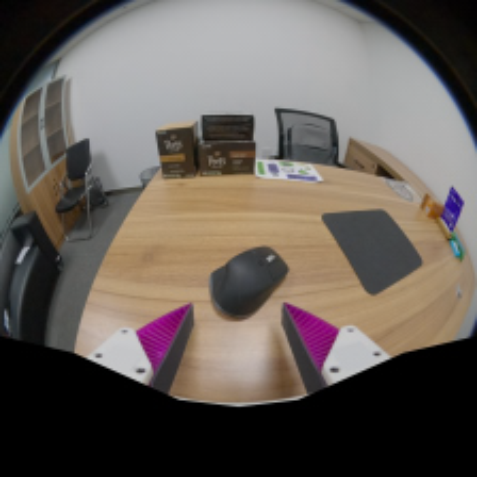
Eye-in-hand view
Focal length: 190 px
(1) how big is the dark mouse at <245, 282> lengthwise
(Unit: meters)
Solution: 0.105 m or so.
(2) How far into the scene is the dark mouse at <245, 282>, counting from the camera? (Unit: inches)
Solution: The dark mouse at <245, 282> sits about 8.4 in away.
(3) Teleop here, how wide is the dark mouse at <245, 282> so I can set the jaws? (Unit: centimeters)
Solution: My estimate is 6.4 cm.
